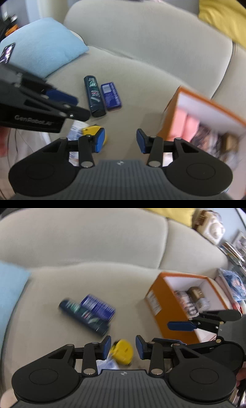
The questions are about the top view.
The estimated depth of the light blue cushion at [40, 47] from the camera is 34.3 cm.
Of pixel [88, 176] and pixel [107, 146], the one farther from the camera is pixel [107, 146].
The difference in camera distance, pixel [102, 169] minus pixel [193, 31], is -29.8 cm.
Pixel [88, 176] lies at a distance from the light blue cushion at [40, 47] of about 53.5 cm.
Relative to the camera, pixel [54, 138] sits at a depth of 27.3 cm.
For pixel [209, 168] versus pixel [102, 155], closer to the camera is pixel [209, 168].
